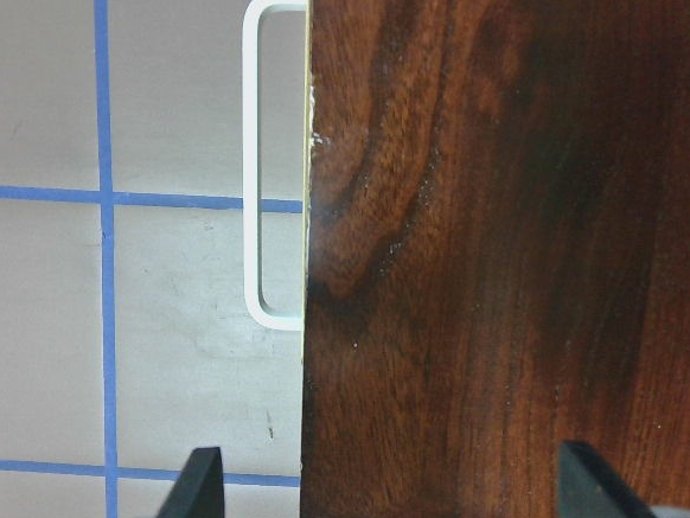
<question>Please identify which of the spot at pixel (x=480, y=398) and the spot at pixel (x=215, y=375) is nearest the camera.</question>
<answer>the spot at pixel (x=480, y=398)</answer>
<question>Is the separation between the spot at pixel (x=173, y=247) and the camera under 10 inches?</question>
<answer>no</answer>
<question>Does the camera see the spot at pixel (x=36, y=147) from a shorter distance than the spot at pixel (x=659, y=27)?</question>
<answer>no</answer>
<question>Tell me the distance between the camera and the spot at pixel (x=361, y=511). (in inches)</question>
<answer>about 9.8 inches</answer>
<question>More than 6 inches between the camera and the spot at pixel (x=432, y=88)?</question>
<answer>yes</answer>
